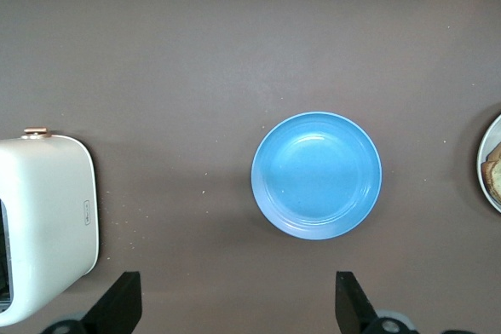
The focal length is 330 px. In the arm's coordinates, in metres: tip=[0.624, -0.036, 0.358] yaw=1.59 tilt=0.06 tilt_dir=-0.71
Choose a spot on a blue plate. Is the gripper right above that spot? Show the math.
Blue plate: at (317, 171)
Going straight down, the gripper lands at: (262, 164)
Offset right in the picture ≈ 0.086 m
Offset up in the picture ≈ -0.015 m
Picture right, in the arm's axes = (cos(yaw), sin(yaw)) = (cos(1.59), sin(1.59)) = (-0.019, 1.000)
Picture up, in the arm's axes = (-sin(yaw), cos(yaw)) = (-1.000, -0.019)
Move = offset right × picture right + offset up × picture up = 0.086 × (-0.019, 1.000) + (-0.015) × (-1.000, -0.019) = (0.013, 0.086) m
Target = tip + move = (0.624, -0.036) + (0.013, 0.086) = (0.637, 0.050) m
Length of the move = √(0.013² + 0.086²) = 0.087 m
Lined up (within 0.02 m)? 0.087 ≥ 0.02, so no
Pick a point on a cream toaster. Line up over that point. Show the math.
Cream toaster: at (40, 187)
Going straight down, the gripper lands at: (262, 164)
Offset right in the picture ≈ -0.268 m
Offset up in the picture ≈ -0.005 m
Picture right, in the arm's axes = (cos(yaw), sin(yaw)) = (cos(1.59), sin(1.59)) = (-0.019, 1.000)
Picture up, in the arm's axes = (-sin(yaw), cos(yaw)) = (-1.000, -0.019)
Move = offset right × picture right + offset up × picture up = -0.268 × (-0.019, 1.000) + (-0.005) × (-1.000, -0.019) = (0.010, -0.268) m
Target = tip + move = (0.624, -0.036) + (0.010, -0.268) = (0.634, -0.304) m
Length of the move = √(0.010² + (-0.268)²) = 0.268 m
Lined up before moving (within 0.02 m)? 0.268 ≥ 0.02, so no
